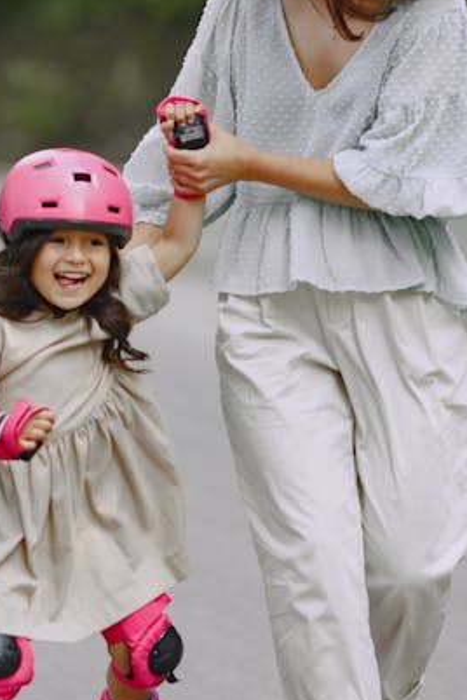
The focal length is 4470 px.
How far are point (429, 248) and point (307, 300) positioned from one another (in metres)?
0.27

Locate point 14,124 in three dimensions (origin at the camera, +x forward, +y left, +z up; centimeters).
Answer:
(4686, 230, 237)

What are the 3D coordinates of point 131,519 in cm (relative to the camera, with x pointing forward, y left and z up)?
(809, 18, -31)

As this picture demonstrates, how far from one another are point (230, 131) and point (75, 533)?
1059 mm

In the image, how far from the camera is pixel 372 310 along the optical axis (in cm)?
829

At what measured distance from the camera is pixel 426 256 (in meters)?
8.38

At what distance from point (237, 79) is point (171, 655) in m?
1.17

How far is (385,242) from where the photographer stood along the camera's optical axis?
329 inches

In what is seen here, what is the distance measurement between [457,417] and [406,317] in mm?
216

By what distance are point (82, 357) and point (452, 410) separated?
0.73 m

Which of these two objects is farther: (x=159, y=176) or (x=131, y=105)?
(x=131, y=105)

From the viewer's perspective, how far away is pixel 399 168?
8114 millimetres

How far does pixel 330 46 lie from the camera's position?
833cm

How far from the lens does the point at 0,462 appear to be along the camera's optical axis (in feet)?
25.9

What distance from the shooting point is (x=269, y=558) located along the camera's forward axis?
819 cm

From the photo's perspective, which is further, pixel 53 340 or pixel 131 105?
pixel 131 105

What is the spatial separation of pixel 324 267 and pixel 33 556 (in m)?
0.82

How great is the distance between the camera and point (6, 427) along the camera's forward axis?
744 cm

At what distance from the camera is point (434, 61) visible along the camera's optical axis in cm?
820

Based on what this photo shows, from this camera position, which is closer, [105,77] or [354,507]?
[354,507]

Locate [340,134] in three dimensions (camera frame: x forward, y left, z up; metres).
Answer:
(8.33, -0.20, 0.40)
